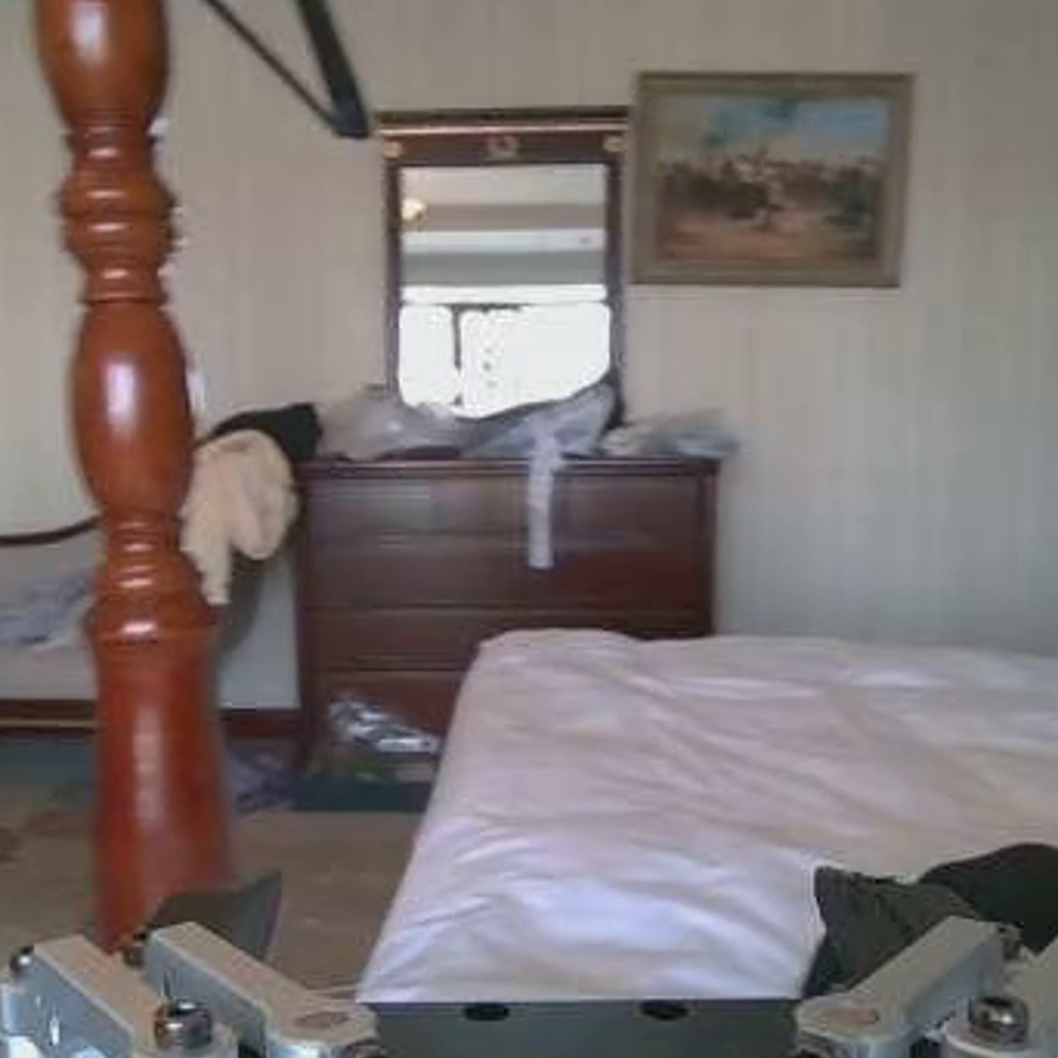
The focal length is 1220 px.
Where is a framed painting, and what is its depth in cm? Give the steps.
Location: (765, 174)
Edges: (632, 180), (904, 180)
Size in the image = 904 − 632 = 272 px
Real size ≈ 81.6 cm
Distance from the camera = focal length × real size ÷ size in the image = 1220 × 81.6 ÷ 272 = 366.0 cm
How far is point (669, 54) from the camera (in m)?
3.631
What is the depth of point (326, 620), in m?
3.401
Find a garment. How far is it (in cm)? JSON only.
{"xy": [242, 505], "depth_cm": 308.2}
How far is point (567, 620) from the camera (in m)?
3.377
